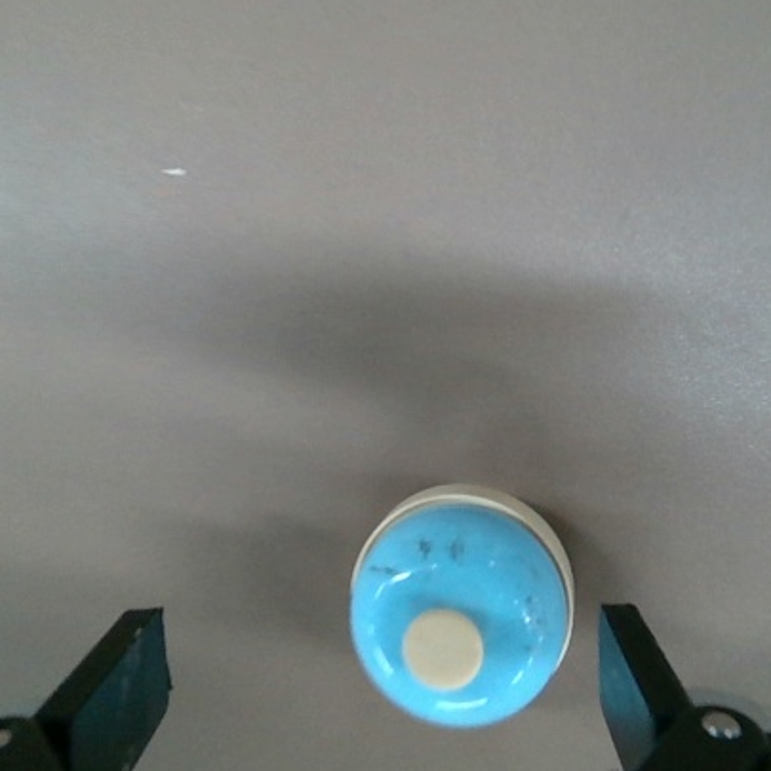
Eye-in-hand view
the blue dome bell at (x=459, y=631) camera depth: 18 cm
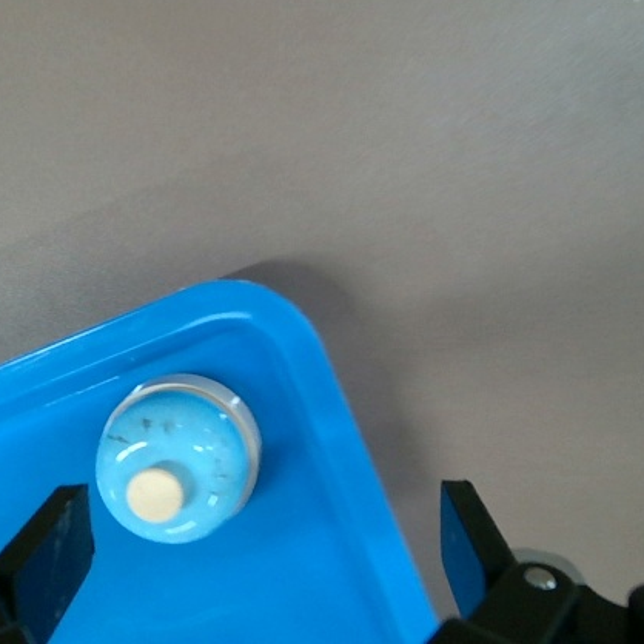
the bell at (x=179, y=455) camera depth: 21 cm
